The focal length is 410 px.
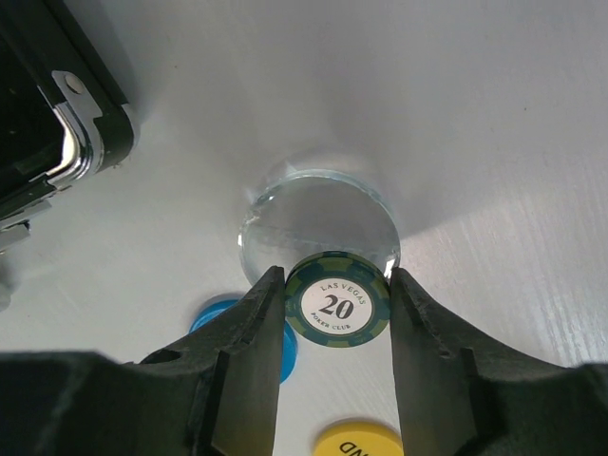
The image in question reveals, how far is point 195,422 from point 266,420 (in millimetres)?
45

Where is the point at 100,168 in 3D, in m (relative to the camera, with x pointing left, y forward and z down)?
(0.062, 0.132, -0.018)

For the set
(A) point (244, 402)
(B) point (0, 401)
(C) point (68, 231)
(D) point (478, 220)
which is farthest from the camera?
(C) point (68, 231)

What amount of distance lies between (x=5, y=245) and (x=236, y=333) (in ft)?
0.338

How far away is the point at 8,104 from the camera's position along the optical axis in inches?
5.13

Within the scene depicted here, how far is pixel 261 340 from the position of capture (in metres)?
0.089

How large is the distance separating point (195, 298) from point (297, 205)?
0.066 metres

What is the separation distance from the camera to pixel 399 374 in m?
0.110

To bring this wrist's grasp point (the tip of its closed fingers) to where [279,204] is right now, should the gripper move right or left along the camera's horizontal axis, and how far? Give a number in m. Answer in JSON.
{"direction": "left", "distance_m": 0.022}

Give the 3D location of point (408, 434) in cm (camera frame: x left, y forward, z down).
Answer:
(-2.5, 9.7, 5.0)

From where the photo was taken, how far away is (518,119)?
0.134 metres

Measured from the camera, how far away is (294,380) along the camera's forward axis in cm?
19.9

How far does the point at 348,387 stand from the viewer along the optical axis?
7.71 inches

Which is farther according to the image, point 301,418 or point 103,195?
point 301,418

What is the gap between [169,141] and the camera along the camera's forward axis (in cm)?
15.7

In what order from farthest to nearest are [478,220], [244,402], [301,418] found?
[301,418], [478,220], [244,402]

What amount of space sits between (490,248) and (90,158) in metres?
0.141

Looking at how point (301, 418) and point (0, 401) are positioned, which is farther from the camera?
point (301, 418)

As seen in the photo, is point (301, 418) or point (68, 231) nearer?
point (68, 231)

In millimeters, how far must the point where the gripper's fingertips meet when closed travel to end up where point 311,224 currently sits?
24

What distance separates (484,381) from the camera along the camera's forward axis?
0.045 metres

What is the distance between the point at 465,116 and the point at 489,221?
1.65 inches

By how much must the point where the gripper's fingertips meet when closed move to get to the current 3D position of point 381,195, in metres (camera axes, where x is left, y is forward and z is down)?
(-0.016, 0.004, -0.029)

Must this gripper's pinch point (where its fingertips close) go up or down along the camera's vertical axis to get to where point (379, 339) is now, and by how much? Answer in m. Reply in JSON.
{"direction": "down", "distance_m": 0.033}

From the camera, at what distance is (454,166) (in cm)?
14.4

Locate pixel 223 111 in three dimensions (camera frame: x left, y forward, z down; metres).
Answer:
(0.028, 0.149, -0.041)

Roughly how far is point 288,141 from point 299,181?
16 mm
